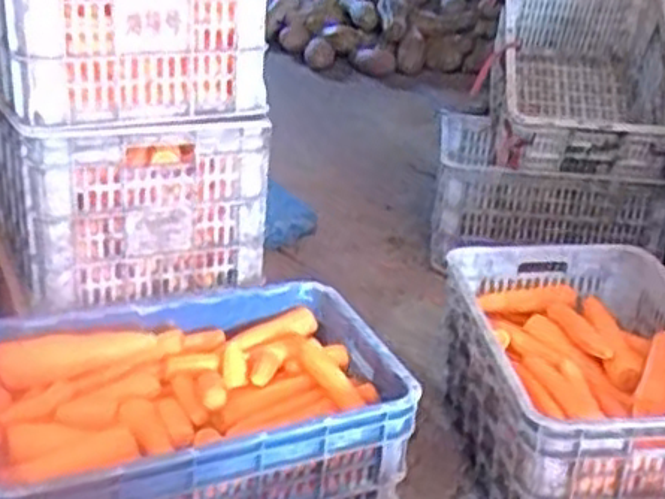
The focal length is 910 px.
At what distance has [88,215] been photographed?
4.117 feet

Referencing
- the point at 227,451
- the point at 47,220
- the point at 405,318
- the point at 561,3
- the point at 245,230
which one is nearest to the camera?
the point at 227,451

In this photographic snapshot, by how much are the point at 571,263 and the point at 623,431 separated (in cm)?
53.8

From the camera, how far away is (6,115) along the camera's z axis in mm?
1255

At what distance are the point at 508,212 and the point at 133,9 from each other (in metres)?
1.065

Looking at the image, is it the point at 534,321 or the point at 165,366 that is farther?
the point at 534,321

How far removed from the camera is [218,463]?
3.416 feet

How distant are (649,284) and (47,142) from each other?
0.989 m

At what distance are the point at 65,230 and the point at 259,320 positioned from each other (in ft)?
1.006

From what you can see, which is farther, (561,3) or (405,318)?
(561,3)

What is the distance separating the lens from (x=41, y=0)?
1.155 meters

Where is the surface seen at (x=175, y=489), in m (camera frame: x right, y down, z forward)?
(-0.177, 0.270, 1.031)

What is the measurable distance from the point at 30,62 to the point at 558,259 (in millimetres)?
944

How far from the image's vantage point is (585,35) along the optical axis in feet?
7.375

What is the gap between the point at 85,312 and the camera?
130.7 cm

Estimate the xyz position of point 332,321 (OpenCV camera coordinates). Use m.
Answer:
(0.000, 0.109, 1.373)

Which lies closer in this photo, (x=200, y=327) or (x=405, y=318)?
(x=200, y=327)

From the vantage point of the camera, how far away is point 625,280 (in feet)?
5.103

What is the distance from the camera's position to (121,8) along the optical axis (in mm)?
1184

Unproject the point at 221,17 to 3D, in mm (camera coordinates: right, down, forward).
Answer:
(-153, -322, 1266)

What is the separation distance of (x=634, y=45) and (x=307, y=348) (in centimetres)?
129.6

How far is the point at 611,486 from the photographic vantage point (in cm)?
114.8

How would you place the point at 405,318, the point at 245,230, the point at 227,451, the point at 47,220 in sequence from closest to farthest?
the point at 227,451 → the point at 47,220 → the point at 245,230 → the point at 405,318
